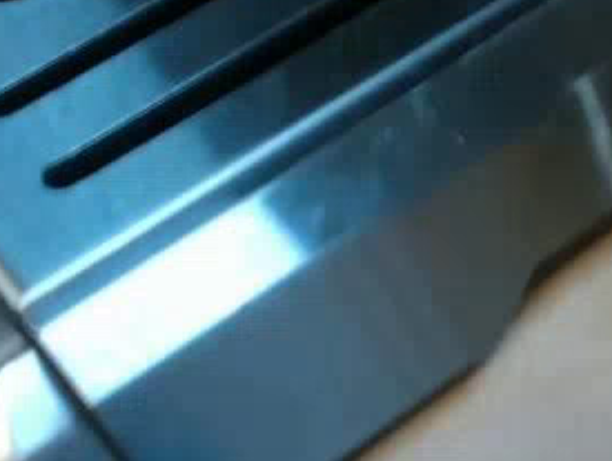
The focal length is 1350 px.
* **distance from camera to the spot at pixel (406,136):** 18 centimetres
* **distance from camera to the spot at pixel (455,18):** 19 centimetres
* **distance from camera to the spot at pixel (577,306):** 23 centimetres
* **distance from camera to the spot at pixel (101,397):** 17 centimetres
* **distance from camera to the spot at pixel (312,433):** 19 centimetres
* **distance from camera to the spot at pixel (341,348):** 18 centimetres
